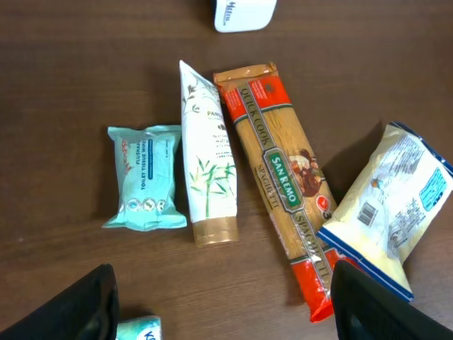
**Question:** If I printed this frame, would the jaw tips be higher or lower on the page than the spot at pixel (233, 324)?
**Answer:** higher

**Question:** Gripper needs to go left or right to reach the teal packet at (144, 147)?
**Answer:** left

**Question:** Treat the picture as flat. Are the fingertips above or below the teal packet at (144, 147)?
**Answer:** below

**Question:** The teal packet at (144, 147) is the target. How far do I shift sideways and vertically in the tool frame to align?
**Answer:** left 8.9 cm, down 5.3 cm

